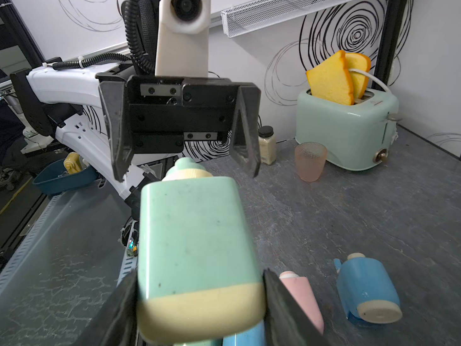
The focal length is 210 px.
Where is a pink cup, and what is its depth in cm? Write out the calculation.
Position in the image: (309, 159)
Endpoints: (311, 142), (311, 181)
Span in pixels = 181 - 142 = 39 px
Real span ~ 9.7 cm
Depth = focal length * real span / span in pixels = 210 * 9.7 / 39 = 52.2 cm
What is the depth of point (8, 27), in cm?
55.8
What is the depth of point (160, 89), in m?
0.19
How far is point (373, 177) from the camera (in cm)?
52.4
